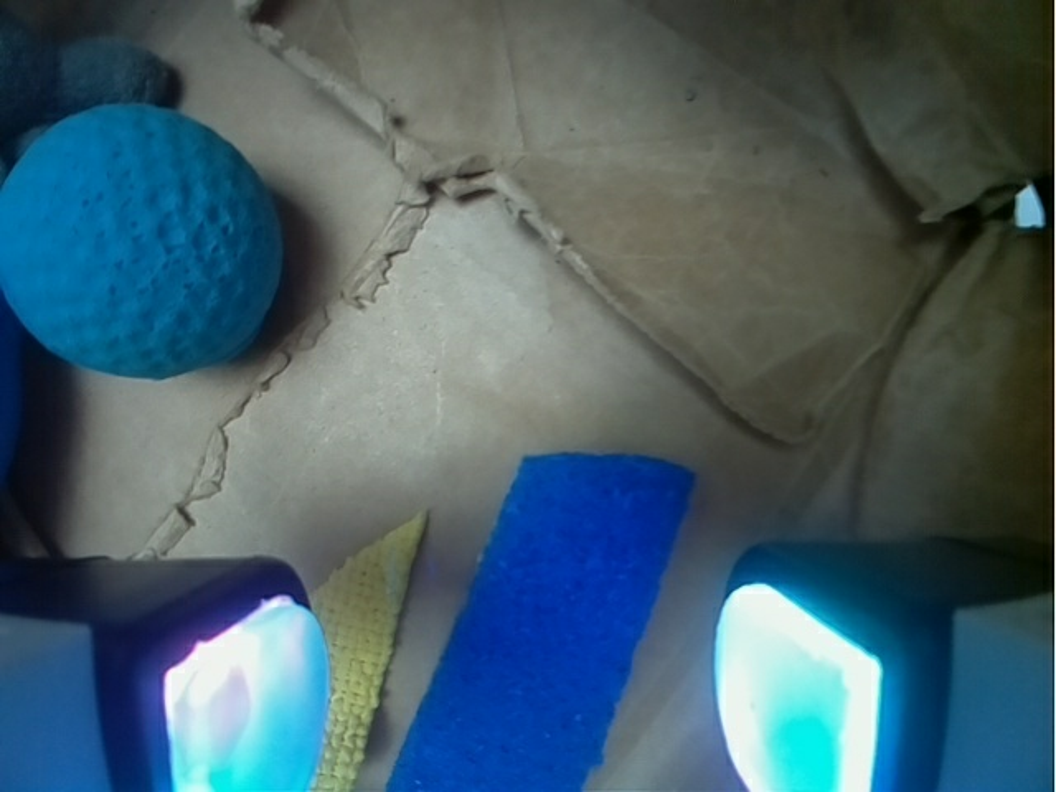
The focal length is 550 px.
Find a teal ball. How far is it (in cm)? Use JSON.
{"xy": [141, 235], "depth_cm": 6.7}
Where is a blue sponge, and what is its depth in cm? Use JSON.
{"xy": [518, 708], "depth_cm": 7.9}
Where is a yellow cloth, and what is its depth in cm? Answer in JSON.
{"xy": [357, 606], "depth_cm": 9.6}
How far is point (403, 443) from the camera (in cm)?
9.9
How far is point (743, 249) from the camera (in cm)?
9.4
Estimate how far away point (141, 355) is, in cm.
7.4
